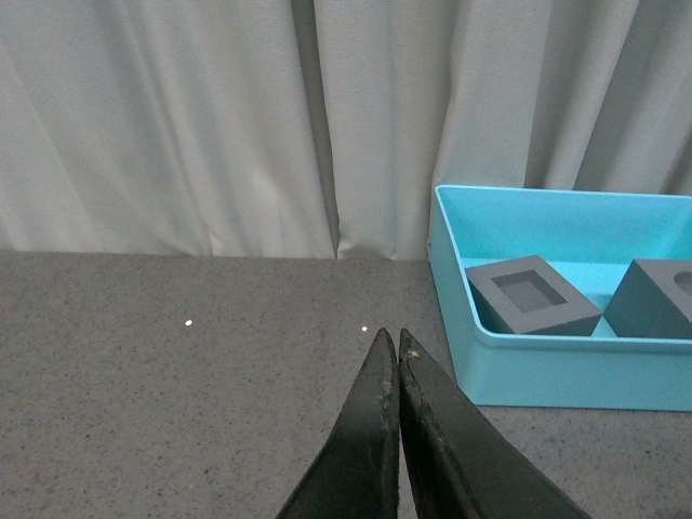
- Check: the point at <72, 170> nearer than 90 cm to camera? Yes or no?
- Yes
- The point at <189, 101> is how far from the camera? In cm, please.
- Roughly 45.1 cm
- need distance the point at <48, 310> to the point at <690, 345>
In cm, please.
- Roughly 60.1 cm
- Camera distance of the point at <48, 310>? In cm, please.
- Roughly 46.9 cm
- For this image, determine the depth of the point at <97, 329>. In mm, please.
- Roughly 450 mm
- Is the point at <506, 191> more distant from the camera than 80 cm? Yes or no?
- No
